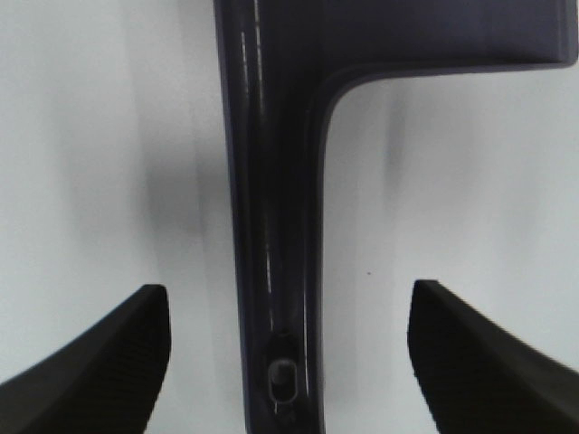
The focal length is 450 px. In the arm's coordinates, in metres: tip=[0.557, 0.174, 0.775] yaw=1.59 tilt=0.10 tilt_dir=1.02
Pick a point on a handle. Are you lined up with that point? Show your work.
Handle: pixel (272, 181)
Where the gripper would land: (276, 238)
Error right in the picture ~ -0.002 m
Error up in the picture ~ 0.020 m
Picture right, in the arm's axes = (cos(yaw), sin(yaw)) = (cos(1.59), sin(1.59)) = (-0.019, 1.000)
Picture up, in the arm's axes = (-sin(yaw), cos(yaw)) = (-1.000, -0.019)
Move = error right * picture right + error up * picture up = -0.002 * (-0.019, 1.000) + 0.020 * (-1.000, -0.019) = (-0.020, -0.002) m
Target = tip + move = (0.557, 0.174) + (-0.020, -0.002) = (0.537, 0.172) m
Distance to move = sqrt((-0.020)**2 + (-0.002)**2) = 0.02010 m
Lined up (within 0.02 m)? 0.02010 >= 0.02, so no
